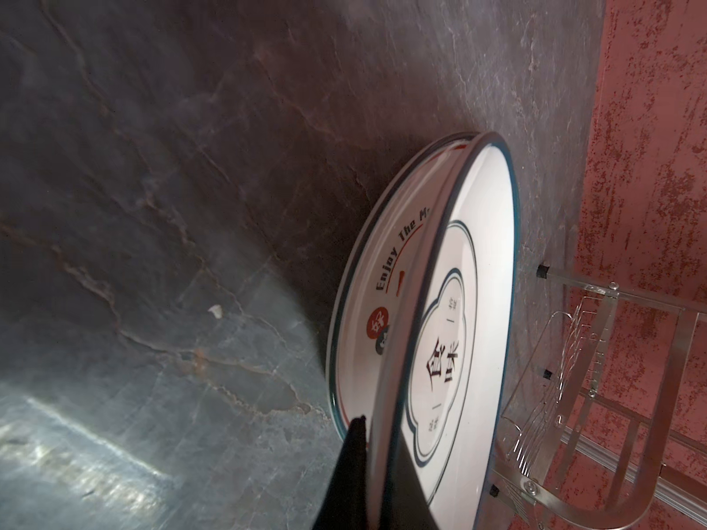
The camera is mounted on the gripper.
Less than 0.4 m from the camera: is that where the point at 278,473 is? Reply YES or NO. YES
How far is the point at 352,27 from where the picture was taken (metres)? 0.125
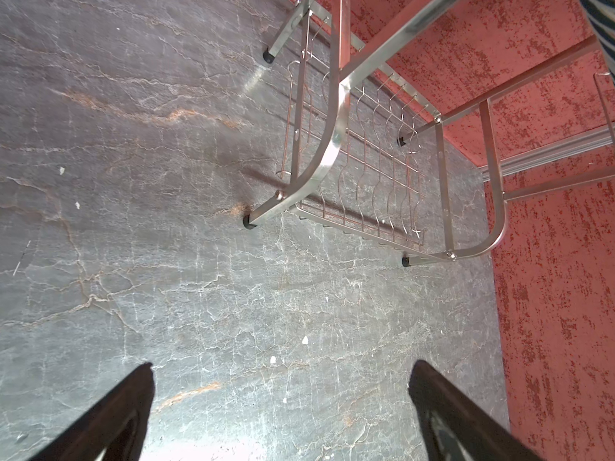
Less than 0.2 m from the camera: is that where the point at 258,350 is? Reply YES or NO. NO
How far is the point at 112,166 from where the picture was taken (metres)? 0.216
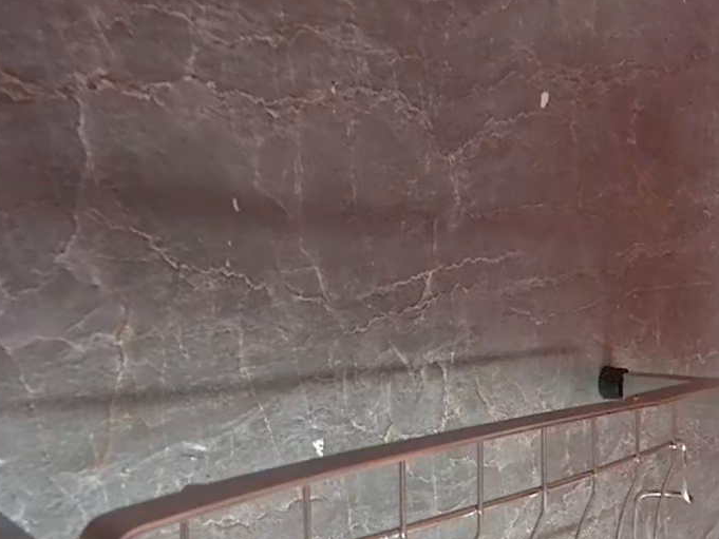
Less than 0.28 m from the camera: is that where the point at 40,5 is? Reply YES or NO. YES
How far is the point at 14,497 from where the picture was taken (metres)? 0.169
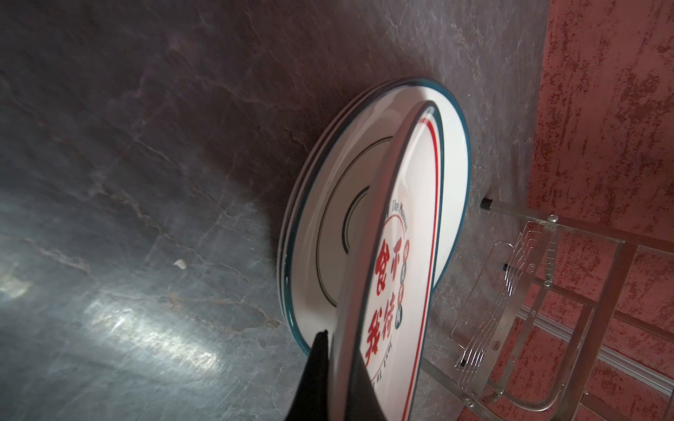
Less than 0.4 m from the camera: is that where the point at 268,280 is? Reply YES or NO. YES
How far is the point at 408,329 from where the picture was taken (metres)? 0.192
